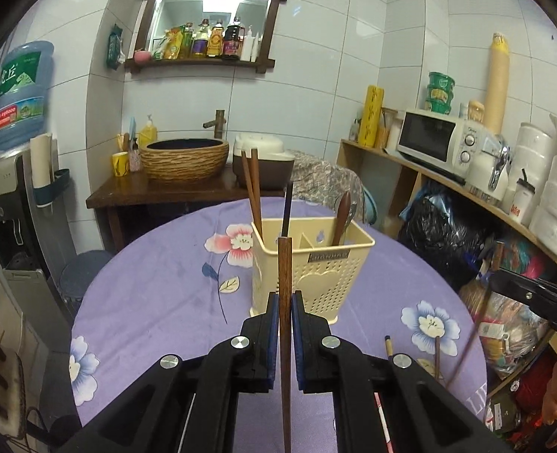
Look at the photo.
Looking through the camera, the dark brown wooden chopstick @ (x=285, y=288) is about 117mm away.
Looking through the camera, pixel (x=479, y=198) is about 539mm away.
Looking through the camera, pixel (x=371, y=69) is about 1125mm away.
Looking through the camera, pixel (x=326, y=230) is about 314mm away.
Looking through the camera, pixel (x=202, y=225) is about 541mm away.
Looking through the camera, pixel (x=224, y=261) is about 436mm away.
